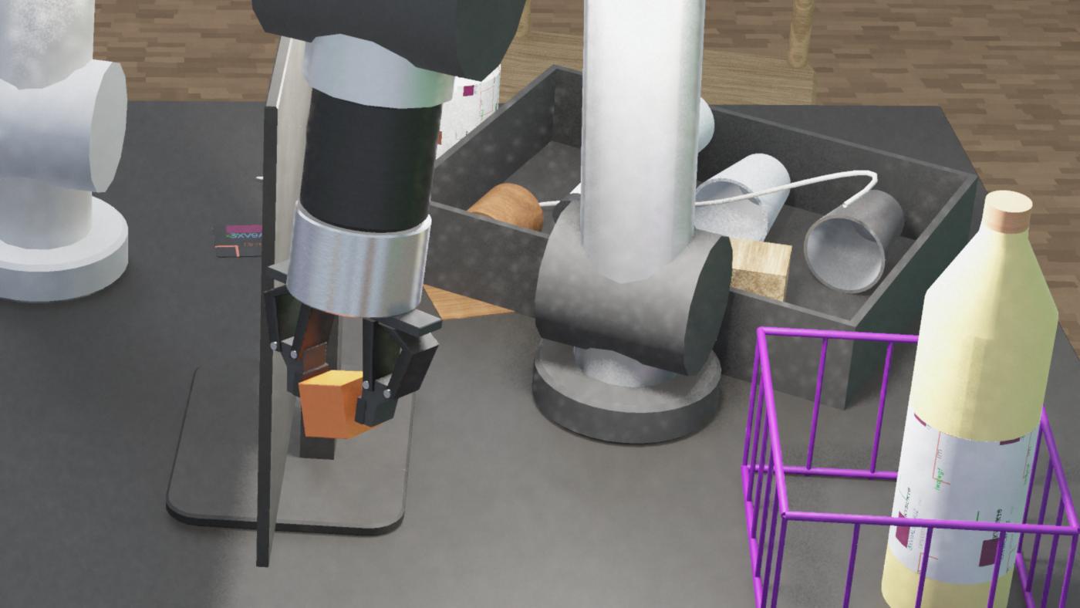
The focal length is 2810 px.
Q1. From pixel (693,442), how far is the block at (332,404)?
A1. About 1.9 ft

Q2. Find the distance between the cup at (746,211) and the camera.
A2. About 8.0 ft

Q3. Which one's further back, pixel (693,442) or the block at (332,404)?
A3. Pixel (693,442)

